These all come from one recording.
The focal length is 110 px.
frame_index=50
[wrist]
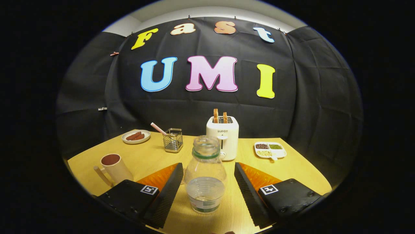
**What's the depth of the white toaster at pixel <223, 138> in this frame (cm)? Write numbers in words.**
thirty-five centimetres

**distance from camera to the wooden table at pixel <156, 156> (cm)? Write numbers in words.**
thirty-nine centimetres

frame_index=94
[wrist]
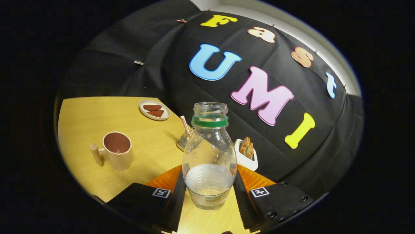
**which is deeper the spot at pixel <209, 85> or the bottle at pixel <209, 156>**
the spot at pixel <209, 85>

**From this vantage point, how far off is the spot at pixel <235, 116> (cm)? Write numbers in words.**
sixty-three centimetres

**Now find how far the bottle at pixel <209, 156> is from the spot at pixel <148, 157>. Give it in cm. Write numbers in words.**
thirty-one centimetres

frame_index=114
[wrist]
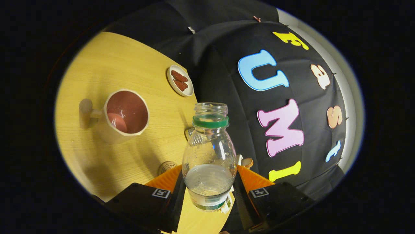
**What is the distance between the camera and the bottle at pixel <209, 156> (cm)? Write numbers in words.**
nine centimetres

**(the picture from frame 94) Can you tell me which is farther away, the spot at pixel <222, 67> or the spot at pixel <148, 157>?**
the spot at pixel <222, 67>

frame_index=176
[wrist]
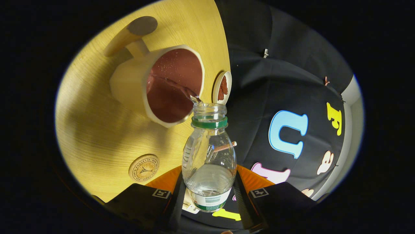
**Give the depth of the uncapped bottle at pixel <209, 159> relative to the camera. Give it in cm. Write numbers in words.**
nine centimetres

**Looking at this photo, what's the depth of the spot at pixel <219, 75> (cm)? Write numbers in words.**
forty-two centimetres

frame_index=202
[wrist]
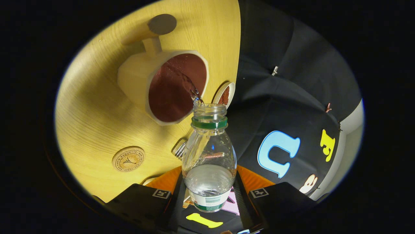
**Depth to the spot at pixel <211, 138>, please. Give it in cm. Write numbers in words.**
nine centimetres

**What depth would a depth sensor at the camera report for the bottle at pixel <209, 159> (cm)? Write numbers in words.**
nine centimetres

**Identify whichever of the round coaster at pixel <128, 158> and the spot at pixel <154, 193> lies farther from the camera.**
the round coaster at pixel <128, 158>

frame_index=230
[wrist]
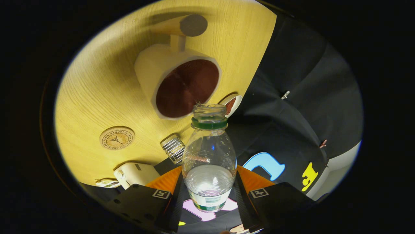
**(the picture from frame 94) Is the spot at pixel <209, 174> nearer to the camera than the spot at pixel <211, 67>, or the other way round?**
the spot at pixel <209, 174>

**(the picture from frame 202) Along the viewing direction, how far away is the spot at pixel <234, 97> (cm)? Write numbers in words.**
seventy-eight centimetres

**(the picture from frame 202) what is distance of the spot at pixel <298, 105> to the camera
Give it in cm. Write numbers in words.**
sixty-seven centimetres

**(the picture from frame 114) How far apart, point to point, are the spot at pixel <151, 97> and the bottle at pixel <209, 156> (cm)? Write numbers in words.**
thirty-three centimetres

